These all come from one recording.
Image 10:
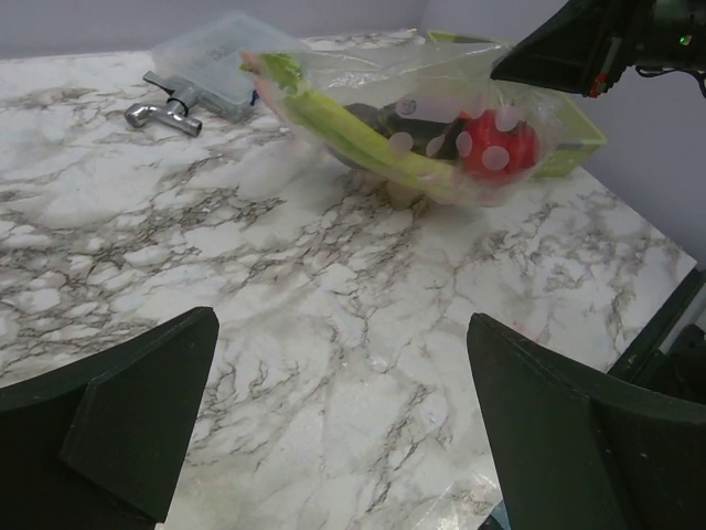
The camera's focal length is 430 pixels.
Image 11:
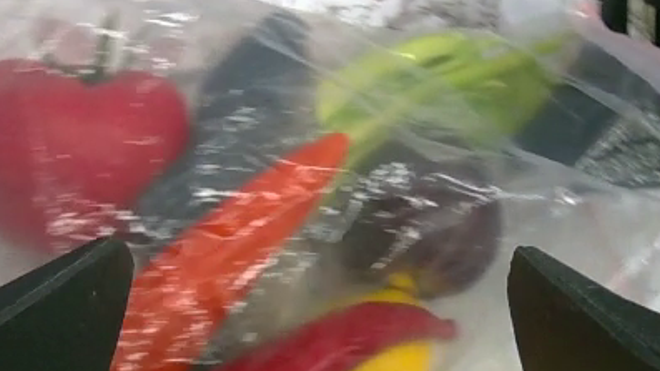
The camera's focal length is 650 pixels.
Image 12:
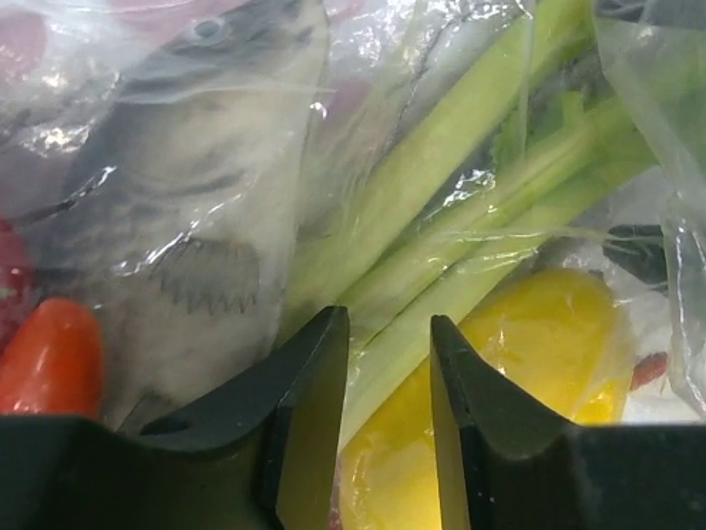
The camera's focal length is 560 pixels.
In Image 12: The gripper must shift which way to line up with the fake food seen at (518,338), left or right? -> right
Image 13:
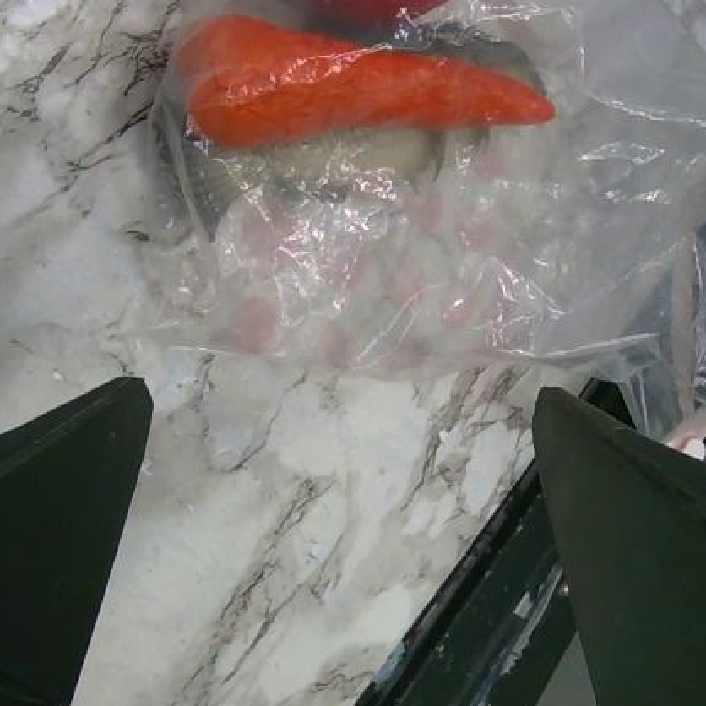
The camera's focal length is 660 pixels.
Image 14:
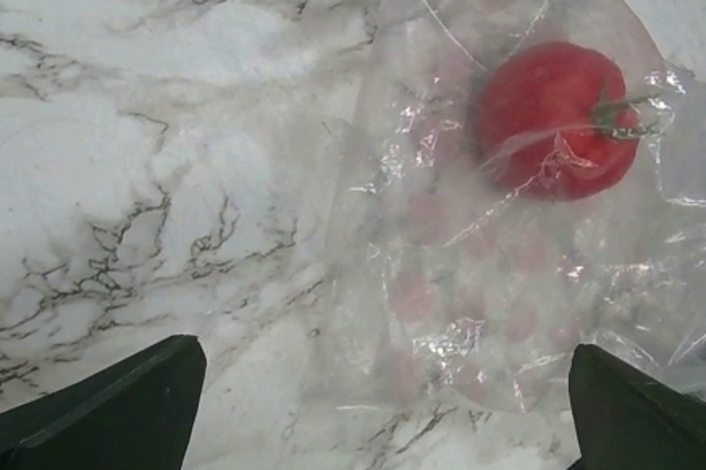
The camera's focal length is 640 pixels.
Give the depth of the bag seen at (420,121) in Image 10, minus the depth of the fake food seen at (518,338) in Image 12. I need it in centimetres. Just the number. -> 25.5
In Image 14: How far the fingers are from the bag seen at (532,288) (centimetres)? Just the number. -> 23.5
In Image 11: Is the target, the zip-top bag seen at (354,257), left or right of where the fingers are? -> right
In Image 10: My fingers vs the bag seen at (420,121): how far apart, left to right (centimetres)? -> 7.0 right
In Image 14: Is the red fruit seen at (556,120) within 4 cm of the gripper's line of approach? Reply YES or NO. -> NO
